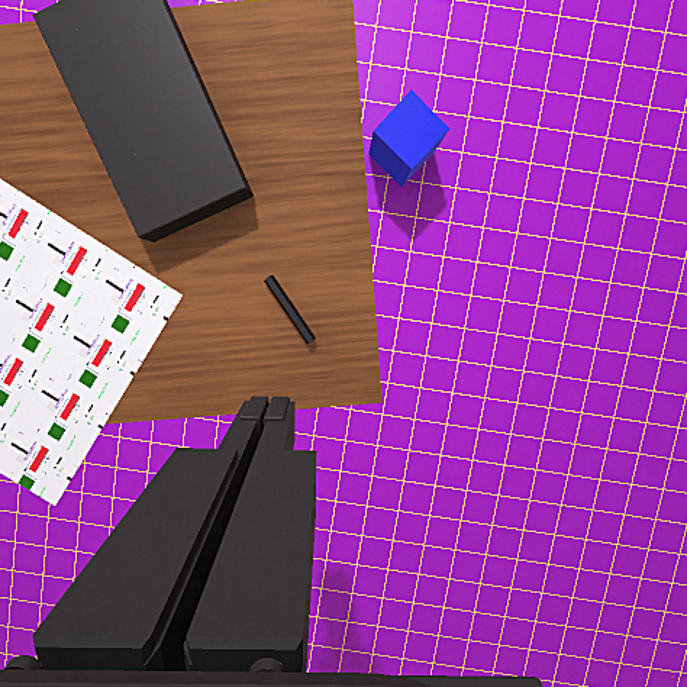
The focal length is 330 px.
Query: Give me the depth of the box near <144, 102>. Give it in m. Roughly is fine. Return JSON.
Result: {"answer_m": 0.22}
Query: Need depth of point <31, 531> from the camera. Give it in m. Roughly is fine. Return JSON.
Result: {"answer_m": 0.28}
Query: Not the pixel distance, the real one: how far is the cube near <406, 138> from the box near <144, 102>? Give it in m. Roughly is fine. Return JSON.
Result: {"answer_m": 0.18}
